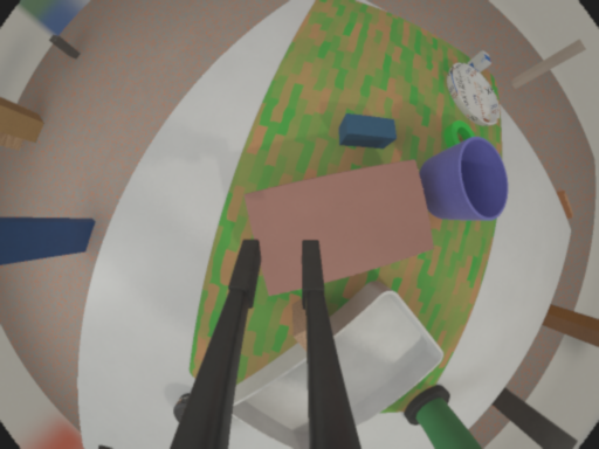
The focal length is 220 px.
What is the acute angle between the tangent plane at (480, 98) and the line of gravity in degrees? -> 89°
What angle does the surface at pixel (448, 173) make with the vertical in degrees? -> 1°
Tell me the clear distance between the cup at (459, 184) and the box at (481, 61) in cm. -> 22.3 centimeters
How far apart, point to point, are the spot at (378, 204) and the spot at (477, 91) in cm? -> 34.6 centimeters
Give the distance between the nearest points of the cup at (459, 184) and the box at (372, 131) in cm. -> 5.7 centimeters
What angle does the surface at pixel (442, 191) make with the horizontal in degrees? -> 89°
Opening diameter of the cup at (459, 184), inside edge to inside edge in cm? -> 8.6 centimeters
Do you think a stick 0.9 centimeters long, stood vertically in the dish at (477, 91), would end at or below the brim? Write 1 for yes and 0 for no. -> 1
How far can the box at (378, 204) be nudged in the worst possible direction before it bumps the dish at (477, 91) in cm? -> 18.8 centimeters
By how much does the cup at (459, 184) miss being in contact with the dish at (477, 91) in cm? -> 9.6 centimeters
